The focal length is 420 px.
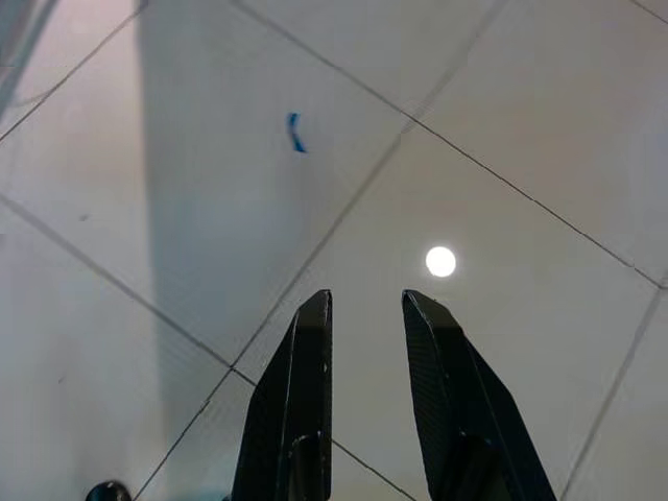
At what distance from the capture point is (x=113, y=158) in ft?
2.62

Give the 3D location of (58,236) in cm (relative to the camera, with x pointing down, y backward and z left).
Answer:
(-1.6, -75.8, 49.6)

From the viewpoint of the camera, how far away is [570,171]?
869 mm

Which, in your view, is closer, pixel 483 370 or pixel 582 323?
pixel 483 370

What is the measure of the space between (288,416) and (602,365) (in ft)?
2.91

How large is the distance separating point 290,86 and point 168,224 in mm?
364

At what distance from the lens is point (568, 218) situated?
2.758 ft

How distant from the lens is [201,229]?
783 mm

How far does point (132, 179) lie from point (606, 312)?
93.1 cm

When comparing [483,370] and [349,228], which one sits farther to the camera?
[349,228]

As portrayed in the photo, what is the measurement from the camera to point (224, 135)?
824mm

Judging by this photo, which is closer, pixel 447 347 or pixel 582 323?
pixel 447 347

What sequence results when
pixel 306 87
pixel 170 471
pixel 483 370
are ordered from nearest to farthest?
pixel 483 370 < pixel 170 471 < pixel 306 87

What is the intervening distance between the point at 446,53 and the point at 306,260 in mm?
531

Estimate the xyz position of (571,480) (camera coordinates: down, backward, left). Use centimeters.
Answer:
(40.2, -72.5, -40.3)

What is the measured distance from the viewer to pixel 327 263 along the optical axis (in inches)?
30.64

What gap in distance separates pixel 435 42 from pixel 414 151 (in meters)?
0.26

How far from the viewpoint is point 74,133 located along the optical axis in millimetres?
804

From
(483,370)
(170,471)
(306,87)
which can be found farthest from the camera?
(306,87)

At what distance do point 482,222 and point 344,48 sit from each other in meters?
0.46

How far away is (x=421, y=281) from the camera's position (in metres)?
0.78

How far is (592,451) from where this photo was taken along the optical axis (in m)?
0.74

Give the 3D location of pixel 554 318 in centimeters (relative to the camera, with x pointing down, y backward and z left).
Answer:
(13.7, -78.9, -40.8)
